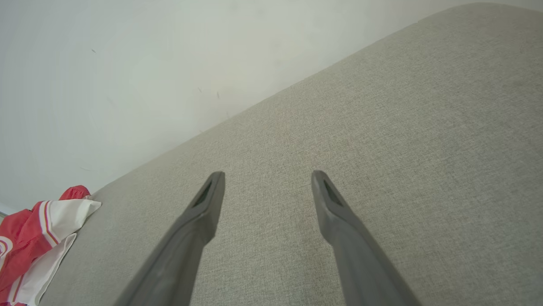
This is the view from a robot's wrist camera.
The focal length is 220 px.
Prompt: How far does the camera sit from the garment at (30, 243)? Round it.
Response: 37 centimeters

Prompt: Estimate the true distance between pixel (406, 214) and the garment at (30, 243). Round it.
Response: 58 centimeters

Prompt: What's the depth to pixel (396, 258)? Round it.
Response: 15 centimeters

Prompt: What distance is pixel (97, 179) from the camera at? Round it.
Response: 77 centimeters

Prompt: Roughly how far is pixel (163, 247) from pixel (396, 258) in the actual scene? Round it.
Response: 15 centimeters

Prompt: Distance of pixel (102, 157) from the lens? Round it.
Response: 70 centimeters

Prompt: 3.5 centimeters — is pixel (163, 247) closer than that to the camera?
Response: no

Prompt: Less than 28 centimeters from the camera: is that where pixel (406, 214) is?
Response: yes

